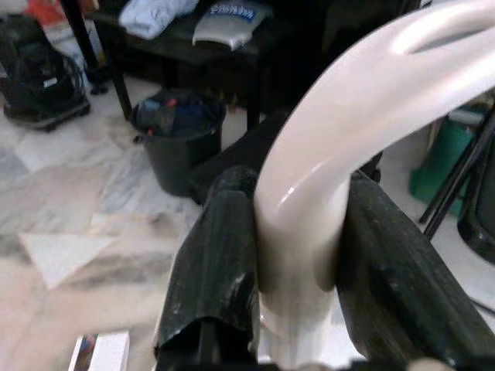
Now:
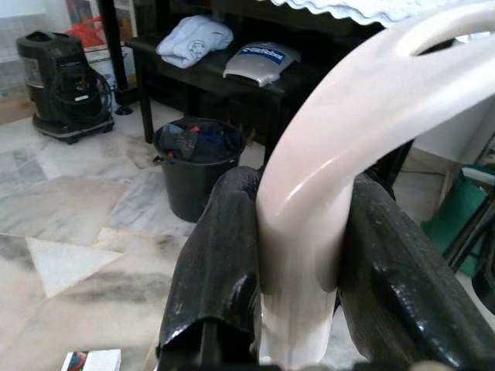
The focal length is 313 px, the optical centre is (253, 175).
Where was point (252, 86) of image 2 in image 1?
[225, 50]
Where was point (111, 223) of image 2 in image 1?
[102, 209]
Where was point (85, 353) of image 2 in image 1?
[94, 336]
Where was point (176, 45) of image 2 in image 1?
[139, 13]
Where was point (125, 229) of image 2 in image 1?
[117, 213]
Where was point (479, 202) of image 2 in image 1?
[465, 145]
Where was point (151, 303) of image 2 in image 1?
[152, 281]
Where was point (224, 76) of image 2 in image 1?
[194, 42]
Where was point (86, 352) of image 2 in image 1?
[95, 336]
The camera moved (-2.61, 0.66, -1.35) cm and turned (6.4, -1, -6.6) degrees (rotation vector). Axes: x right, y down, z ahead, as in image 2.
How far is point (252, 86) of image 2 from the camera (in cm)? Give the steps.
Same point in image 1: (225, 50)
Lens distortion: small
With the camera's turn undone = (225, 50) rotated by (-6.4, 1, 6.6) degrees = (243, 87)
Disparity in x = 243 − 252 = -9 px, too small to triangulate
Estimated depth ≈ 90.1 cm
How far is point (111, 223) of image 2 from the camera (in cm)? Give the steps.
Same point in image 1: (102, 209)
Lens distortion: small
With the camera's turn undone = (102, 209) rotated by (-6.4, 1, 6.6) degrees = (101, 227)
Disparity in x = 101 − 111 = -10 px
Pixels from centre = 101 − 253 = -152 px
Depth = (focal length × move right − pixels from centre × move ahead) / disparity = (313 × (-2.61) − (-152) × (-1.35)) / (-10) = (-816.93 − 205.2) / (-10) = -1022.13 / (-10) = 102.2 cm
